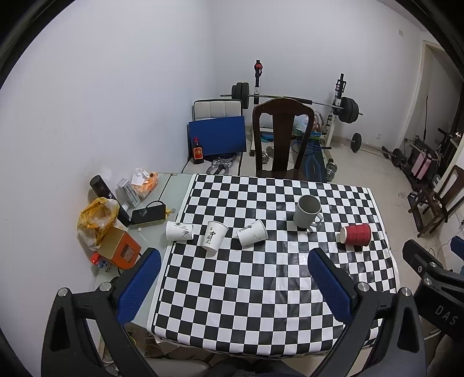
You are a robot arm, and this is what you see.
If the picture were mirrored horizontally, on which side of the white paper cup at (253,233) would the red ribbed paper cup at (353,235) show up, right or left?
Answer: Left.
Panning which way, left or right, would bring the yellow bag at (97,217) through the centre of the view before it exits?
Answer: Left.
To approach the white paper cup at (253,233) from the side facing the red ribbed paper cup at (353,235), do I come in from the left or right, in the camera view?
Answer: Right.
